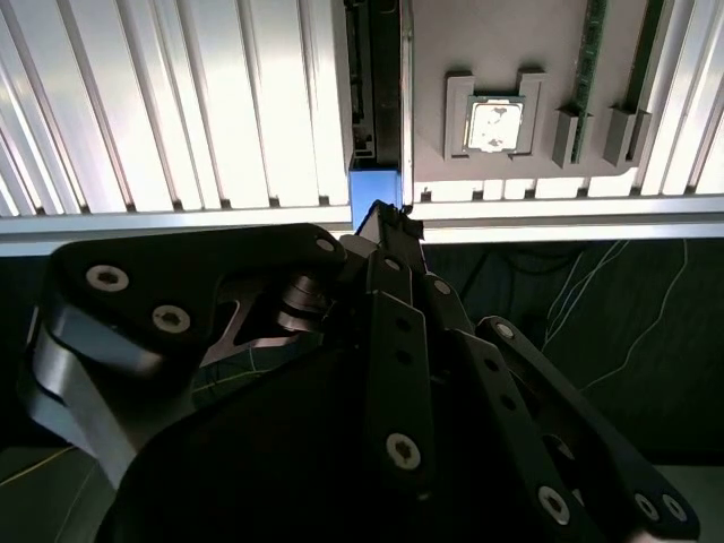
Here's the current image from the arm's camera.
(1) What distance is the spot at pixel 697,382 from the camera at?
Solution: 1526 millimeters
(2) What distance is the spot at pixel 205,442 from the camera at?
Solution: 61 millimeters
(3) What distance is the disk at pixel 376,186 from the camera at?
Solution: 179 millimeters
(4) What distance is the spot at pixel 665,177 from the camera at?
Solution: 332 millimeters
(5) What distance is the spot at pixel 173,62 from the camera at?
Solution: 305 millimeters
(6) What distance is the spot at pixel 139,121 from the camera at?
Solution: 327 millimeters
